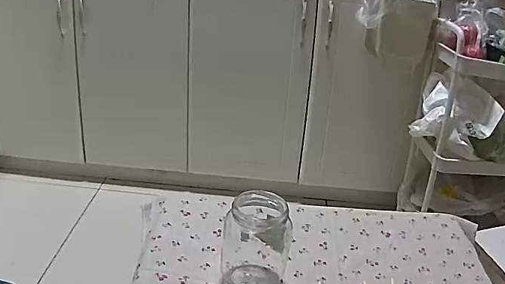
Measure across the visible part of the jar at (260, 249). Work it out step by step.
Real size ≈ 7.9 cm
Edges: (223, 247), (289, 251)
Size in the image = √((289 − 223)² + (251 − 247)²) = 66 px
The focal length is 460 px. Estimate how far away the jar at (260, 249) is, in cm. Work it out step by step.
Distance from the camera = focal length × real size ÷ size in the image = 460 × 7.9 ÷ 66 = 55.1 cm
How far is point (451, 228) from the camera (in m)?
0.681
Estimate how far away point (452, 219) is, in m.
0.701
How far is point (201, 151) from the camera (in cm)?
151.7
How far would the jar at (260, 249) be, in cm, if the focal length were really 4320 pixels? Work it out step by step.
Distance from the camera = focal length × real size ÷ size in the image = 4320 × 7.9 ÷ 66 = 517.1 cm
